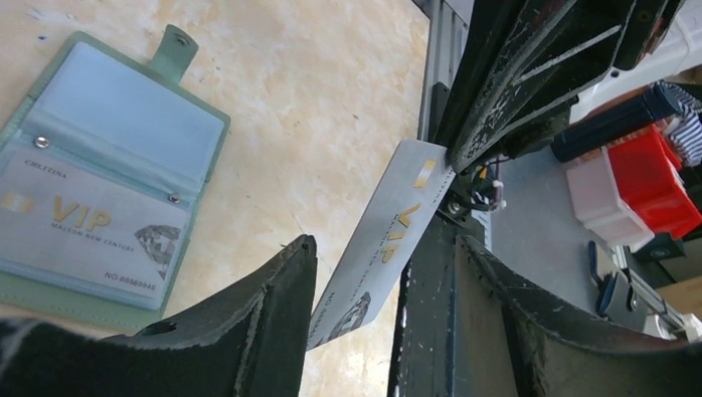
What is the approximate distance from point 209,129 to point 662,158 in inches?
27.56

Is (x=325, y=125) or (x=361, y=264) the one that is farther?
(x=325, y=125)

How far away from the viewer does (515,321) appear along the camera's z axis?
0.252 feet

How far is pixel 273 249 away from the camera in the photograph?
0.32 metres

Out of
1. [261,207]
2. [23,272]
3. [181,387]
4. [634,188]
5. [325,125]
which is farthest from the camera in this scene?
[634,188]

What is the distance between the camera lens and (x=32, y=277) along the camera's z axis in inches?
8.40

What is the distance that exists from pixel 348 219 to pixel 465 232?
167 millimetres

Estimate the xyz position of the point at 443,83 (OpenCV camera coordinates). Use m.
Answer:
(0.122, -0.152, 0.565)

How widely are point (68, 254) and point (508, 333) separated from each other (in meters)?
0.22

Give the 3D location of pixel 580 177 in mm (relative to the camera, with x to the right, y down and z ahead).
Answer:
(412, -38, 746)

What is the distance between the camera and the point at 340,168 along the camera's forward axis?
0.39 m

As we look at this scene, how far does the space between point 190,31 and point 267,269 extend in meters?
0.28

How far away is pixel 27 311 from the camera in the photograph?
8.40 inches

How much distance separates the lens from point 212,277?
27.8 centimetres

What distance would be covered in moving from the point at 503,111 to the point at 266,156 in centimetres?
22.2

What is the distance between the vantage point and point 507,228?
21.72 inches

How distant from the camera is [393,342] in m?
0.36

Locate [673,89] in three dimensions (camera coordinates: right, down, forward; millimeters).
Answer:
(649, -219, 816)

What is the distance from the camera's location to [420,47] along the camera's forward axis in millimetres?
584

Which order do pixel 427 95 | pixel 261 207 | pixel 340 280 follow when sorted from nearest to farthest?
pixel 340 280
pixel 261 207
pixel 427 95

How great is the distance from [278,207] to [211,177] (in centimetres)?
5.4

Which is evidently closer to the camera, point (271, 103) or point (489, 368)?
point (489, 368)

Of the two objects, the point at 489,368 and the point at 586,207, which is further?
the point at 586,207
